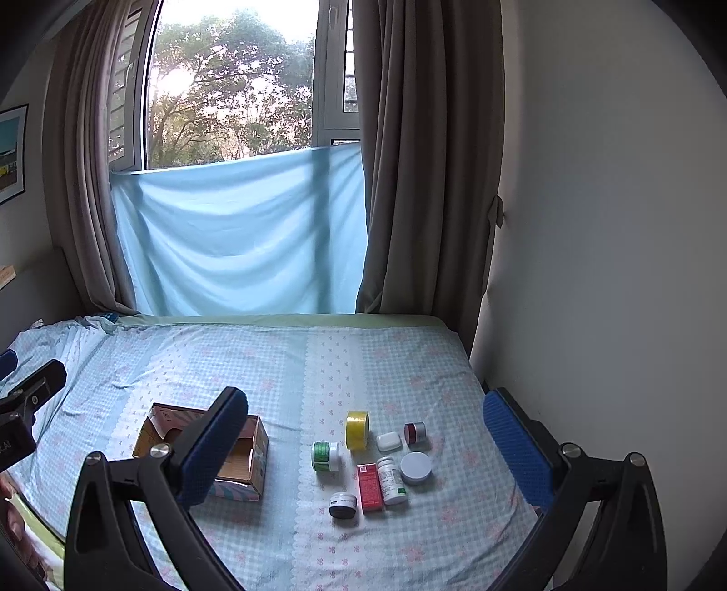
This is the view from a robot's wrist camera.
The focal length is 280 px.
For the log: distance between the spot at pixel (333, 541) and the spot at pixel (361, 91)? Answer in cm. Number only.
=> 120
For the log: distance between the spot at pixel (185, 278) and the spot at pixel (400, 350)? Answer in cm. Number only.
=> 106
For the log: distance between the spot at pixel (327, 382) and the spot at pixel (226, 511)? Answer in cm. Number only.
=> 46
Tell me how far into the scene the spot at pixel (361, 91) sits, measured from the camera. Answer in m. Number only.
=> 0.70
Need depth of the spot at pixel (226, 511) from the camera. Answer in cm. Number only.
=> 42
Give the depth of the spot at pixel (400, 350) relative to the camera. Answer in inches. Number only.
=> 35
